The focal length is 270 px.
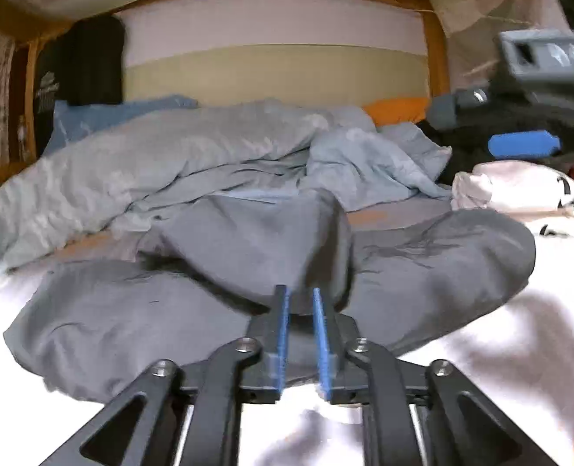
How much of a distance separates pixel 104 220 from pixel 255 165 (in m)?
0.42

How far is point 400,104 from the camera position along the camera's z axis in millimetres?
945

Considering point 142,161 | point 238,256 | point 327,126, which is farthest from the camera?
point 327,126

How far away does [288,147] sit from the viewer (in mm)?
741

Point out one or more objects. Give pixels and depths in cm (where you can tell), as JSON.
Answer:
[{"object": "white bed sheet", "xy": [495, 347]}, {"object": "crumpled light blue duvet", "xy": [168, 168], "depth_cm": 59.9}, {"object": "grey garment", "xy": [408, 277]}]

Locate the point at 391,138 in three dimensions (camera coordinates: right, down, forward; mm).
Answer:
(359, -325, 840)

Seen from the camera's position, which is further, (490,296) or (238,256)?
(490,296)

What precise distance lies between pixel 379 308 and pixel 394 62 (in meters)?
1.29

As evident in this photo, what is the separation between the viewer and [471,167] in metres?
0.55

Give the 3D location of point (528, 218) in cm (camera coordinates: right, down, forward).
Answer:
(41.4, -2.1, 32.3)

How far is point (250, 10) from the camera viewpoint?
0.85 m

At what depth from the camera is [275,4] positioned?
84.8 cm

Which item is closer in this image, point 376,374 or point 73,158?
point 376,374

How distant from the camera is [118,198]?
552 millimetres

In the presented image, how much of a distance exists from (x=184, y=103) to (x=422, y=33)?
1231 millimetres

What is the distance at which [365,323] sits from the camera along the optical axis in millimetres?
183

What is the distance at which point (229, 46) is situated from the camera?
2.950ft

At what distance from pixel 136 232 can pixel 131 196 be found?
0.316 ft
